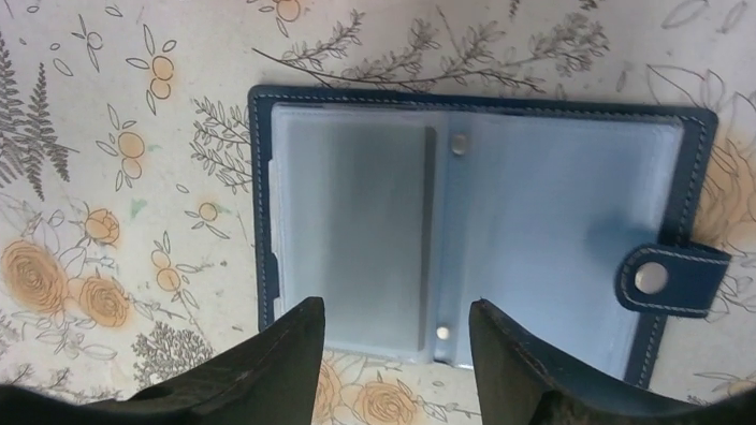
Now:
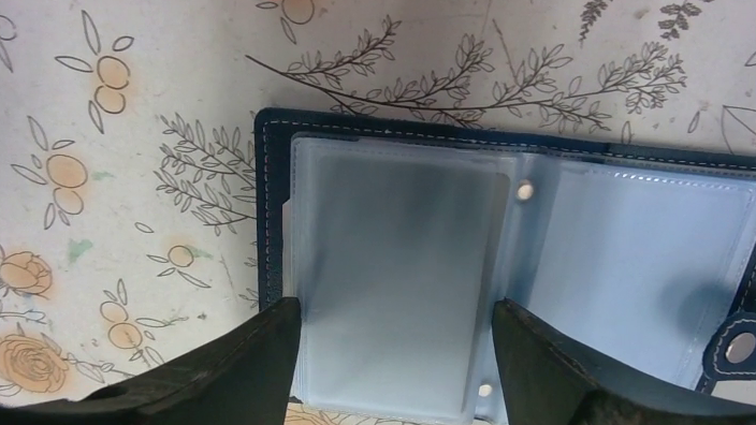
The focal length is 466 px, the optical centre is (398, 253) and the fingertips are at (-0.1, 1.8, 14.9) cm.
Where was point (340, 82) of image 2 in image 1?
[321, 64]
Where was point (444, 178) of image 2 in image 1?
[388, 135]
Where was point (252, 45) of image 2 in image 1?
[256, 40]
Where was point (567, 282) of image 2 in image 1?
[499, 224]
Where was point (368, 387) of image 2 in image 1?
[348, 325]
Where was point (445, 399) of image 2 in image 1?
[404, 337]
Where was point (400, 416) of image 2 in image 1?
[375, 357]
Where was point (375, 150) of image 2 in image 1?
[335, 114]
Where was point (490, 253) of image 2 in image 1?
[428, 198]
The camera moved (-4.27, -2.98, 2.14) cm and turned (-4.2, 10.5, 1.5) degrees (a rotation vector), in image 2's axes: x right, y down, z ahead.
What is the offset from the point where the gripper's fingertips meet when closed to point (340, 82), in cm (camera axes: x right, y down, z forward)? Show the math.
Match in image 1: (321, 64)
Lens distortion: small
Without the rotation = (321, 64) rotated by (4.2, -10.5, -1.5) degrees = (219, 15)
Shift in x = 219 - 340 = -121 px
Pixels from centre = 219 - 398 = -179 px
Depth = (focal length * move right - pixels from centre * move ahead) / shift = (466 * (-4.27) - (-179) * 2.14) / (-121) = (-1989.82 - (-383.06)) / (-121) = -1606.76 / (-121) = 13.3 cm
Right of the camera = (x - centre x) * depth / focal length = (340 - 398) * 13.3 / 466 = -1.7 cm
Down from the camera = (y - centre y) * depth / focal length = (82 - 253) * 13.3 / 466 = -4.9 cm
From the fingertips = (right, down, depth) - fingertips = (-1.7, -4.9, 13.3) - (-0.1, 1.8, 14.9) = (-1.6, -6.7, -1.6) cm
Between the fingers? no
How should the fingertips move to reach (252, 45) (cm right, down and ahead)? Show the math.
Match in image 1: (256, 40)
Lens distortion: small
Without the rotation = (256, 40) rotated by (4.2, -10.5, -1.5) degrees = (141, -17)
Shift in x = 141 - 252 = -111 px
Pixels from centre = 141 - 398 = -257 px
Depth = (focal length * move right - pixels from centre * move ahead) / shift = (466 * (-4.27) - (-257) * 2.14) / (-111) = (-1989.82 - (-549.98)) / (-111) = -1439.84 / (-111) = 13.0 cm
Right of the camera = (x - centre x) * depth / focal length = (252 - 398) * 13.0 / 466 = -4.1 cm
Down from the camera = (y - centre y) * depth / focal length = (45 - 253) * 13.0 / 466 = -5.8 cm
From the fingertips = (right, down, depth) - fingertips = (-4.1, -5.8, 13.0) - (-0.1, 1.8, 14.9) = (-4.0, -7.6, -1.9) cm
Between the fingers? no
